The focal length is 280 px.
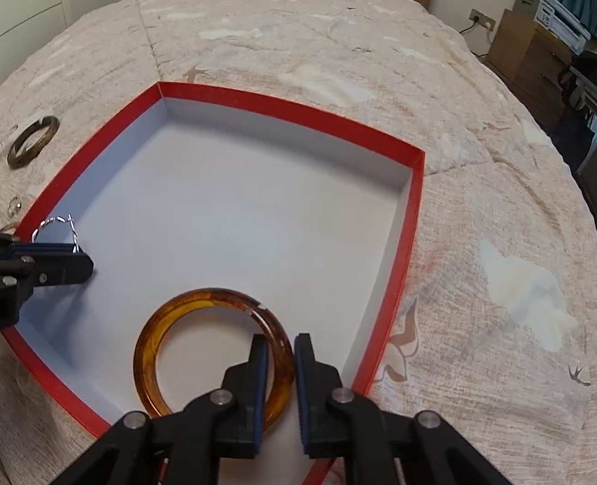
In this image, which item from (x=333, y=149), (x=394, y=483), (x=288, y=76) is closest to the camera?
(x=394, y=483)

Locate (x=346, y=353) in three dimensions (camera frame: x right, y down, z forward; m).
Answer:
(0.023, 0.052, 0.126)

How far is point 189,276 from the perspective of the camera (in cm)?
13.9

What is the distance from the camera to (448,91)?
0.32 m

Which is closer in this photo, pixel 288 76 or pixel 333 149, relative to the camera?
pixel 333 149

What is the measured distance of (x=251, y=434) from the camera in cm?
6.1

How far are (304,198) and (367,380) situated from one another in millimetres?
115

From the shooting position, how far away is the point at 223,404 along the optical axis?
68 mm

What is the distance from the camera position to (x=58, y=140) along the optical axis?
0.19m

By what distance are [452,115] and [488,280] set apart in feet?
0.72

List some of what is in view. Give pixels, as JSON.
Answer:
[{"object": "amber bangle", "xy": [210, 353]}]

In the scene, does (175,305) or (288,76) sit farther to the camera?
(288,76)

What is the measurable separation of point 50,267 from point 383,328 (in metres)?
0.16

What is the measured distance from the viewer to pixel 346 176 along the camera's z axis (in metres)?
0.19

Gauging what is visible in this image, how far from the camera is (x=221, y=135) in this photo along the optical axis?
0.20 m

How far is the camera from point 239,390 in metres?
0.08

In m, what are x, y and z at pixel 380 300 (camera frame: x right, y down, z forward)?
(0.038, 0.026, 0.126)

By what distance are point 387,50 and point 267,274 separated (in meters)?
0.48
